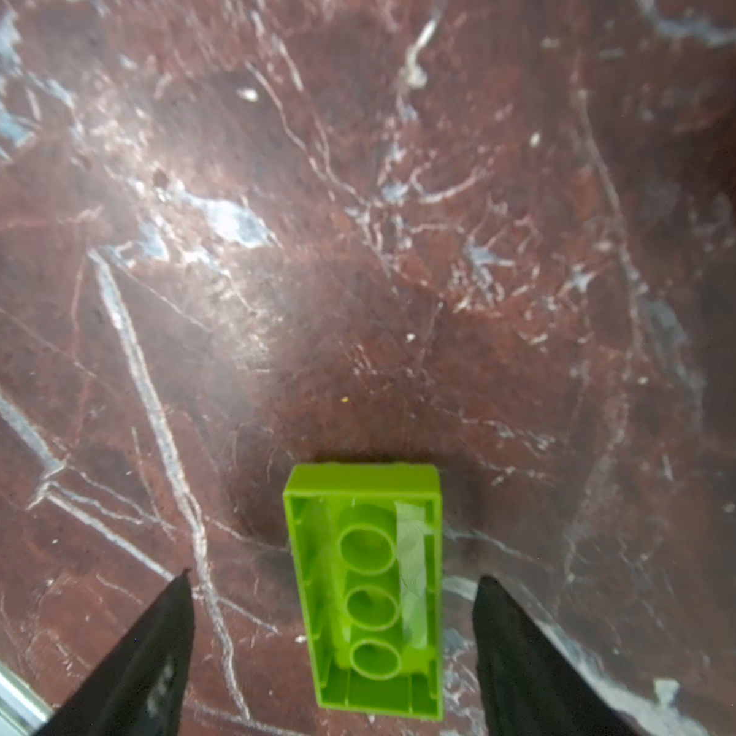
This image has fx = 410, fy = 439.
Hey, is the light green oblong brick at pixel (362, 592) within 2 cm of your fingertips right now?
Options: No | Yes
Yes
